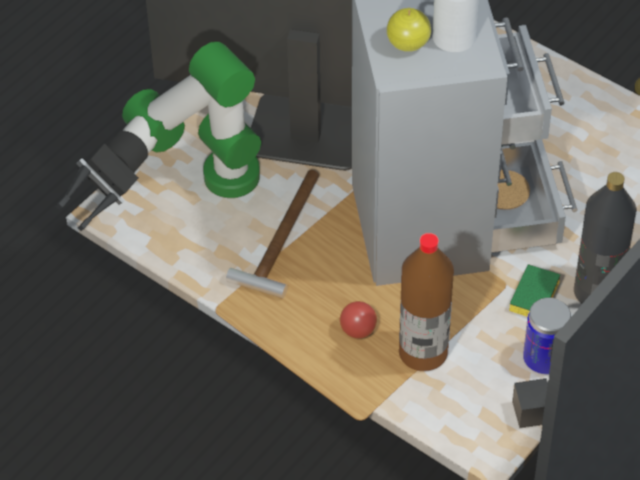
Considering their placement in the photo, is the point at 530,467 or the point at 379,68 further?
the point at 530,467

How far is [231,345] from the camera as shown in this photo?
450.7 cm

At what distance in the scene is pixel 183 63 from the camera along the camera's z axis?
372.6cm

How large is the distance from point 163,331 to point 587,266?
1371 millimetres

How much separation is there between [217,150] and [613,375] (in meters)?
0.884

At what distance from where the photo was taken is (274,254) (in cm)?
358.9

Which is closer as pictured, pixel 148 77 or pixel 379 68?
pixel 379 68

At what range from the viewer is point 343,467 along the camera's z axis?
14.094ft

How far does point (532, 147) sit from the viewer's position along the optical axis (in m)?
3.667

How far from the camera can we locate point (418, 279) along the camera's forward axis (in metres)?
3.264

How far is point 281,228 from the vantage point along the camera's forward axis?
142.67 inches

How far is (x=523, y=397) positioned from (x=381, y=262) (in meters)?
0.371

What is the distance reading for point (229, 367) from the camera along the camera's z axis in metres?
4.468

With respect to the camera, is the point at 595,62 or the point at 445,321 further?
the point at 595,62

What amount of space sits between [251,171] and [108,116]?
1333mm

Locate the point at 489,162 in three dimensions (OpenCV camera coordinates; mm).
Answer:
(289, -132, 3351)

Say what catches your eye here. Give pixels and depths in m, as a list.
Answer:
- hammer (276, 245): 3.600 m

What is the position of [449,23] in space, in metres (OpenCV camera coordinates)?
(0.209, -0.350, 3.182)
